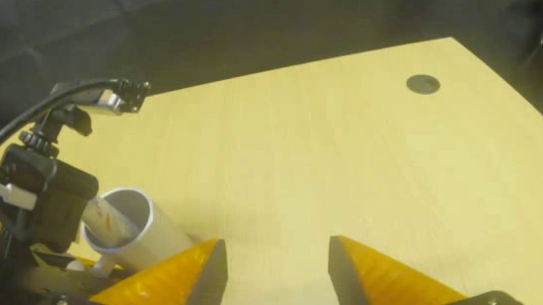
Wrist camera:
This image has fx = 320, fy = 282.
### Which is farther out, the spot at pixel (x=423, y=162) or the spot at pixel (x=444, y=38)?
the spot at pixel (x=444, y=38)

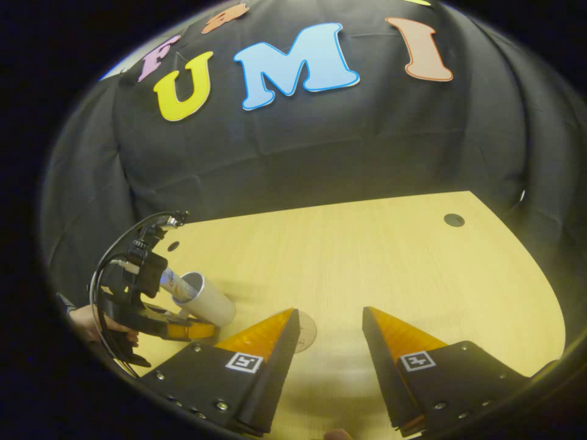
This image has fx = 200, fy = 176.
### Which is farther out, the spot at pixel (x=324, y=355) or the spot at pixel (x=380, y=161)?
the spot at pixel (x=380, y=161)

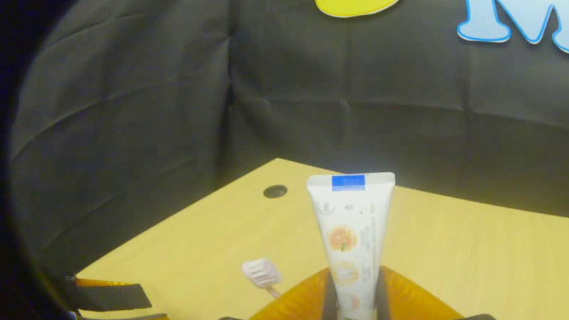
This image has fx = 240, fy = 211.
### Which is farther out, the spot at pixel (x=170, y=157) or the spot at pixel (x=277, y=19)?
the spot at pixel (x=170, y=157)

